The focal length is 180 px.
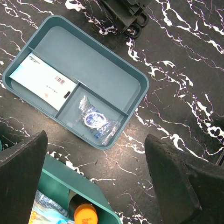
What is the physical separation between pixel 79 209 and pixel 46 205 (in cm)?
6.6

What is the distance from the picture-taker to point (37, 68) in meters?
0.31

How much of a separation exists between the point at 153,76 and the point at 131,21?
120 mm

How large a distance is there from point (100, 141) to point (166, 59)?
0.21 m

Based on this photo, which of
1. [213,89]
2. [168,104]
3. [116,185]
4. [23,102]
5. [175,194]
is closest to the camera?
[175,194]

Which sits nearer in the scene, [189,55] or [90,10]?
[90,10]

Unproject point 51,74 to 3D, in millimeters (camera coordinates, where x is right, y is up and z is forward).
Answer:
(-108, 66, 316)

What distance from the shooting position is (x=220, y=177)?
6.3cm

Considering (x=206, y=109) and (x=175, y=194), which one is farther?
(x=206, y=109)

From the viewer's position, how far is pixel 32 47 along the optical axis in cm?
31.0

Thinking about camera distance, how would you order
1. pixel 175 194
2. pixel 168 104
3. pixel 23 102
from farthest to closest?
pixel 168 104 > pixel 23 102 > pixel 175 194

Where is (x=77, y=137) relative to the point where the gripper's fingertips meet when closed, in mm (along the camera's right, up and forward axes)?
(-48, -26, 176)

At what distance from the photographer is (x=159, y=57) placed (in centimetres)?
37.4

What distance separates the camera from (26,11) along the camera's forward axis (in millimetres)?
324

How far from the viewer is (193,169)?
0.08m

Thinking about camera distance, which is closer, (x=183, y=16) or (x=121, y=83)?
(x=121, y=83)

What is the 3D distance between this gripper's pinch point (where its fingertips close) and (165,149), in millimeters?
60

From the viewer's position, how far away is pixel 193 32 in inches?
15.61

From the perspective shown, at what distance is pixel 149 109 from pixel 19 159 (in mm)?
293

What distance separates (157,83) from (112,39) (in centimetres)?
12.3

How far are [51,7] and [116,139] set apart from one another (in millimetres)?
272

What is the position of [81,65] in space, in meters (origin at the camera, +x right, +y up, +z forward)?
(-0.057, 0.085, 0.335)

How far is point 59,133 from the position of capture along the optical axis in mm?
318

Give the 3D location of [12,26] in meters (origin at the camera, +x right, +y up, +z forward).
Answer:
(-0.180, 0.155, 0.316)

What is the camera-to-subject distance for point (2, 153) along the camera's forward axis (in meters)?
0.09

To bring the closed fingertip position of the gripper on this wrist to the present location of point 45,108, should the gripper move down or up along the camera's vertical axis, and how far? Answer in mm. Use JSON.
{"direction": "up", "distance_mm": 26}

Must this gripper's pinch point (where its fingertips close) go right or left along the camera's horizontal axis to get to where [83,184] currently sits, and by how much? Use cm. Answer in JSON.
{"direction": "left", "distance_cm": 2.5}
